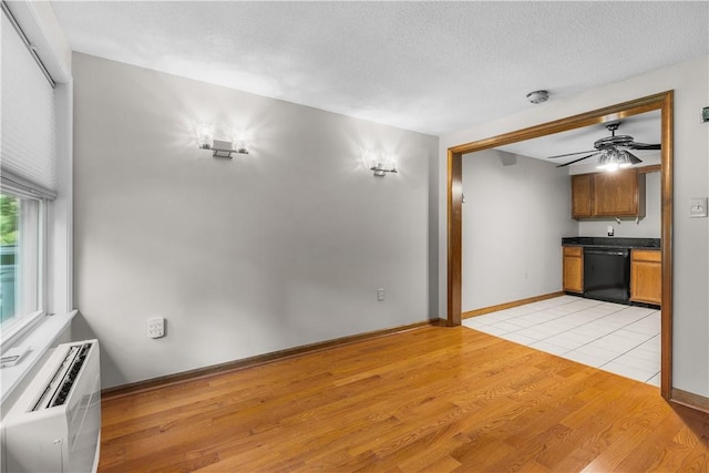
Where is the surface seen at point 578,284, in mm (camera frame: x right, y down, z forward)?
(3850, 817, 5836)

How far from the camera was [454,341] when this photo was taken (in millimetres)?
3598

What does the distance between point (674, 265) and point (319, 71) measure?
2.89 metres

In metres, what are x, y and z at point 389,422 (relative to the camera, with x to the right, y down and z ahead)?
(0.22, 1.15, 2.11)

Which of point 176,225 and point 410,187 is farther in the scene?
point 410,187

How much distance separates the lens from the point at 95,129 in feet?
7.69

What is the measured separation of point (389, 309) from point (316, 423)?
1.88 meters

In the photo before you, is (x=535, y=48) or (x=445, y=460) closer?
(x=445, y=460)

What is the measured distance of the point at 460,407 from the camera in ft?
7.50

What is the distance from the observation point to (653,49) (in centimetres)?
221

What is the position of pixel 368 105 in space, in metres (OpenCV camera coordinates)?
(0.13, -1.24, 3.24)

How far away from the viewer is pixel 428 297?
4.18 metres

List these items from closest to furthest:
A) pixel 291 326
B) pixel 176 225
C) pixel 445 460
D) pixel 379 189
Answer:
pixel 445 460 < pixel 176 225 < pixel 291 326 < pixel 379 189

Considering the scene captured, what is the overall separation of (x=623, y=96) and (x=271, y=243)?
3085 millimetres

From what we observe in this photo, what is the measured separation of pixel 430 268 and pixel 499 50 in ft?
8.31

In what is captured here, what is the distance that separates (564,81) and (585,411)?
95.7 inches

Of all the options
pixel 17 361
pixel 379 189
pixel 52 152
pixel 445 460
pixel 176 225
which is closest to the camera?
pixel 17 361

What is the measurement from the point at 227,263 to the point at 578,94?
10.9 feet

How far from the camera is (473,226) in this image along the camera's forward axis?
15.5 feet

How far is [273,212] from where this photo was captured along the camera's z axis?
3055mm

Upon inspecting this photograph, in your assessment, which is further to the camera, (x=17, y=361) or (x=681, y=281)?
(x=681, y=281)

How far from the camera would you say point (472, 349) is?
3.37 metres

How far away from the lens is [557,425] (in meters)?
2.08
